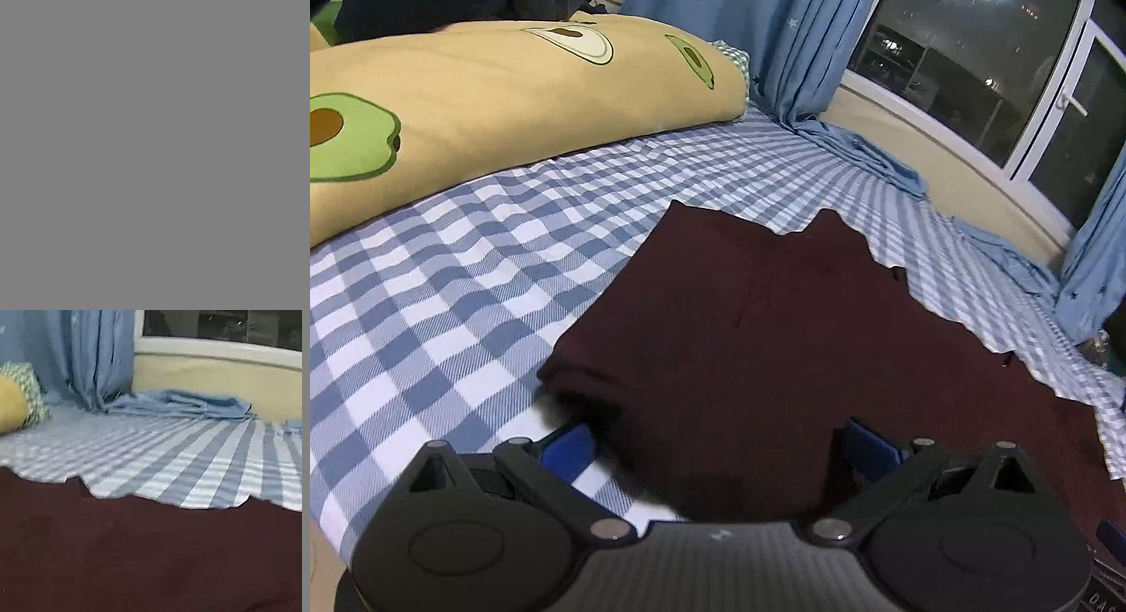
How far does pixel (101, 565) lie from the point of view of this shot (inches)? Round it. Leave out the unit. 9
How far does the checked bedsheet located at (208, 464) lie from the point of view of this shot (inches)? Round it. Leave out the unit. 25
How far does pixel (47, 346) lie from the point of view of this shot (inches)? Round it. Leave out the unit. 58
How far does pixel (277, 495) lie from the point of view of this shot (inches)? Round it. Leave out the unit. 19
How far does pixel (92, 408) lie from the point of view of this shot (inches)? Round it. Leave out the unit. 54
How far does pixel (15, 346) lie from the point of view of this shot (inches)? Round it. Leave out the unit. 61
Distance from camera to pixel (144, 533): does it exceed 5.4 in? Yes.
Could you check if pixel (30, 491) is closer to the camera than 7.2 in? No.
